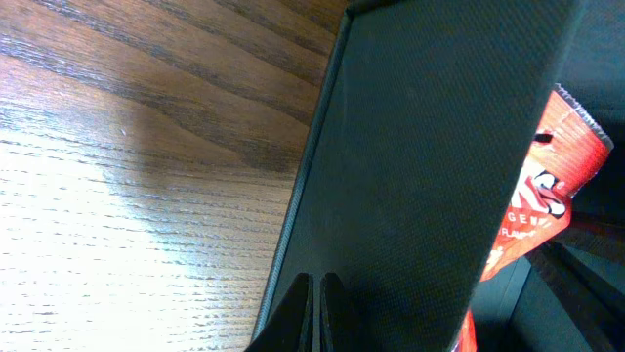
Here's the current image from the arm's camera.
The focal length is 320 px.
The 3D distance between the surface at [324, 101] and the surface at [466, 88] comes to 59 millimeters.
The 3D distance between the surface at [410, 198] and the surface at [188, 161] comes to 75 millimeters.
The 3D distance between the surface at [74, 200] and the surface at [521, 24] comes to 126 millimeters.
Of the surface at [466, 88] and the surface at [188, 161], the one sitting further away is the surface at [188, 161].
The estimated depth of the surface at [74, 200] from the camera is 97 millimeters.
